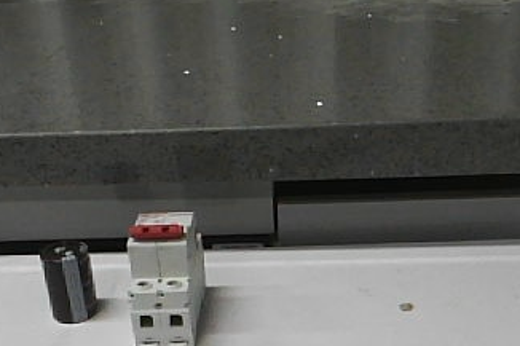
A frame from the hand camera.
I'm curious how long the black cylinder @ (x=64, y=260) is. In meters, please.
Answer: 0.051 meters
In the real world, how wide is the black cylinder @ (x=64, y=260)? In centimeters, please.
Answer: 2.8 centimeters
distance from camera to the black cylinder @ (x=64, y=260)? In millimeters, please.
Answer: 486 millimeters
